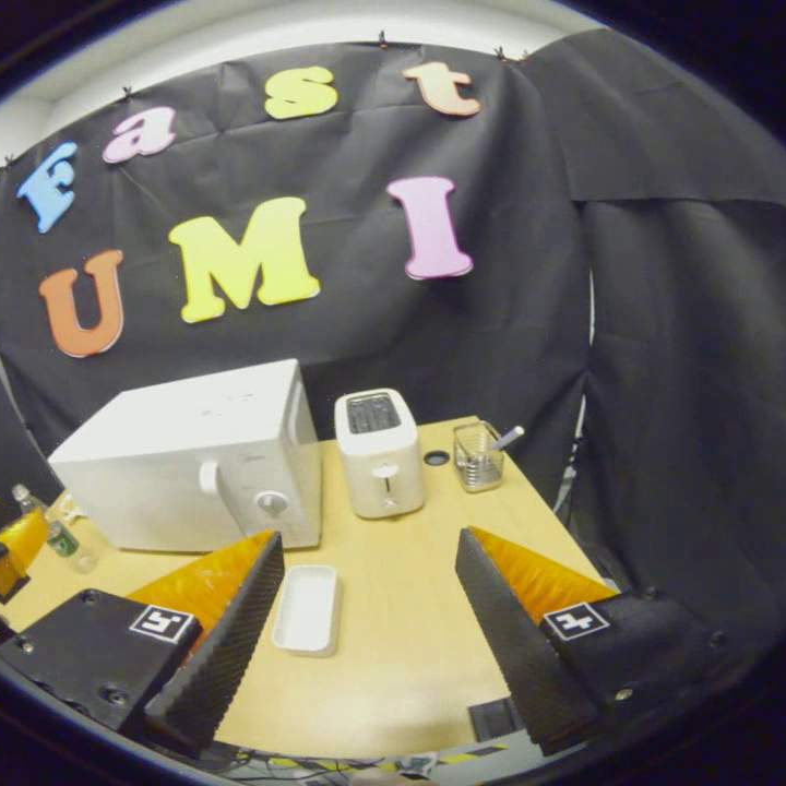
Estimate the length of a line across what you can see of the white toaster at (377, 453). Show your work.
Physical size ≈ 12.0 cm
Edge pixels: (340, 460), (418, 447)
Apparent size = √((418 − 340)² + (460 − 447)²) = 79 px
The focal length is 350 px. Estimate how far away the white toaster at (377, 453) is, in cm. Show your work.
Distance from the camera = focal length × physical size ÷ apparent size = 350 × 12.0 ÷ 79 = 53.2 cm
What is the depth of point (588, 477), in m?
0.97
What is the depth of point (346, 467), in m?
0.54
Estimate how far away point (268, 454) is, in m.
0.42
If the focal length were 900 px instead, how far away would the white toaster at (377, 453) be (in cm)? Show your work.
Distance from the camera = focal length × physical size ÷ apparent size = 900 × 12.0 ÷ 79 = 136.7 cm
